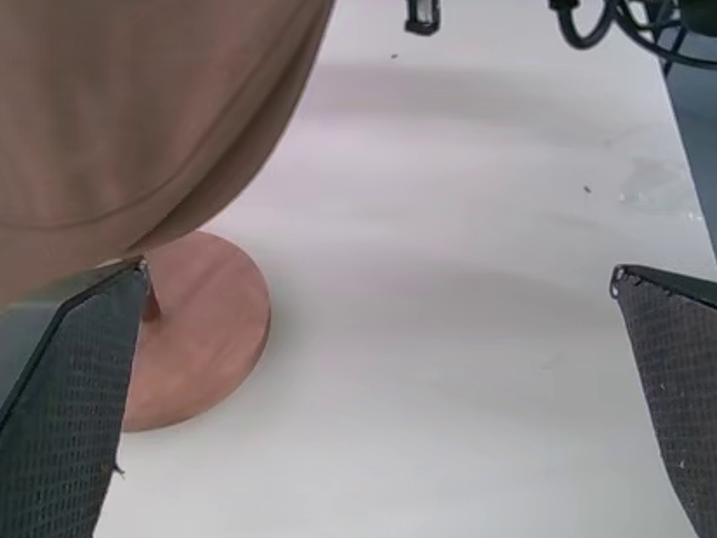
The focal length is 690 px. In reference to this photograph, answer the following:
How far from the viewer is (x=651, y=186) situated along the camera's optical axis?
0.505 m

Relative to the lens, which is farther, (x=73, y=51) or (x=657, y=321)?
(x=73, y=51)

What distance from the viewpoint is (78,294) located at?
0.080m

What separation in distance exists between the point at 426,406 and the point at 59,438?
0.318 meters

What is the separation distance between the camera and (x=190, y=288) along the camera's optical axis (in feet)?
1.352

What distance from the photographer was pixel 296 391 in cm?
38.0

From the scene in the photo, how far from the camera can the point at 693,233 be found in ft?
1.559

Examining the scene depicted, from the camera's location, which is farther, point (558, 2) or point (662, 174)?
point (662, 174)

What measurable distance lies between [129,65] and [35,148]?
0.126 feet

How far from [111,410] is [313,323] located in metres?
0.322

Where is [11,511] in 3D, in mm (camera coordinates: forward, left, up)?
(62, 32, -22)

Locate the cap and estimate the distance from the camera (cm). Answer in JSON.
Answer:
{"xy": [77, 56], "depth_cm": 19.0}

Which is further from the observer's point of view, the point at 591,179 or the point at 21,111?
the point at 591,179

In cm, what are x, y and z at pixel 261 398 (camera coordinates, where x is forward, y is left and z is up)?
(37.7, 5.4, -7.1)

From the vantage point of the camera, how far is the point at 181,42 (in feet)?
0.624

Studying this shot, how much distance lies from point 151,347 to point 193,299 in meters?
0.039

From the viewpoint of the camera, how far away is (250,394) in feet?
1.241

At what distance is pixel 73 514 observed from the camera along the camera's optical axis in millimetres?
75
